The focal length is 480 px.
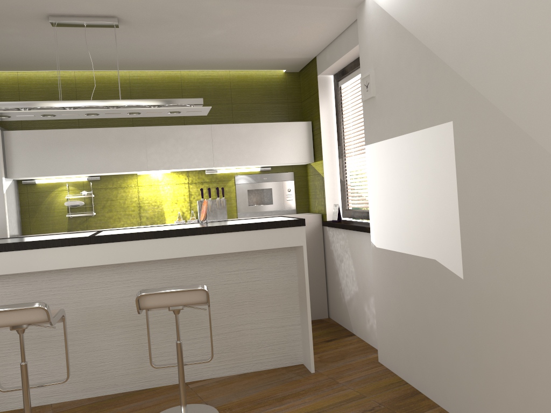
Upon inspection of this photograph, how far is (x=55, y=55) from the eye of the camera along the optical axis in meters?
4.17

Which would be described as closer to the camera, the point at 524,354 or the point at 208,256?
the point at 524,354

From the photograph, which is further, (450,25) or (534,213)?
(450,25)

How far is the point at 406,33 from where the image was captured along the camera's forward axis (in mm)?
2904

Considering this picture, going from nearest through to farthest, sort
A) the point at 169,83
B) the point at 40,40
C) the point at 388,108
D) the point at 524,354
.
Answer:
the point at 524,354 < the point at 388,108 < the point at 40,40 < the point at 169,83

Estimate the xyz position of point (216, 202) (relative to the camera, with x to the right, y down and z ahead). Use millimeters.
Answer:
(-620, -42, 4977)

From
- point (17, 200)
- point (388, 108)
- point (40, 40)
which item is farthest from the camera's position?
point (17, 200)

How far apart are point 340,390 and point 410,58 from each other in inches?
85.3

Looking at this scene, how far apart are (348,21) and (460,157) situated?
6.08ft

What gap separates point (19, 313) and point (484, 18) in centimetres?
271

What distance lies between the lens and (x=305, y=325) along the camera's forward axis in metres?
3.56

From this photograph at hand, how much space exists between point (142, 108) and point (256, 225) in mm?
1146

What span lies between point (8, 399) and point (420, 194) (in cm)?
301

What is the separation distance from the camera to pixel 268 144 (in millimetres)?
4920

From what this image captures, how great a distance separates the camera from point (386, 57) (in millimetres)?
3167

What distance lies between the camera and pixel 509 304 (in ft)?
7.25

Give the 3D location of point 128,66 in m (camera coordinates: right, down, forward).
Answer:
(-1.43, -1.37, 4.66)

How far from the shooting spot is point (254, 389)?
10.8ft

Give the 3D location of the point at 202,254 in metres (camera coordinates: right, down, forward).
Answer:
(-0.50, 0.33, 3.29)

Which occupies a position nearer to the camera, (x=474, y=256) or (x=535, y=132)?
(x=535, y=132)

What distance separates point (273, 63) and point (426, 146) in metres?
2.56

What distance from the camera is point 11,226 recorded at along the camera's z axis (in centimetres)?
434

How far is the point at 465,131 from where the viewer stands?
243 centimetres
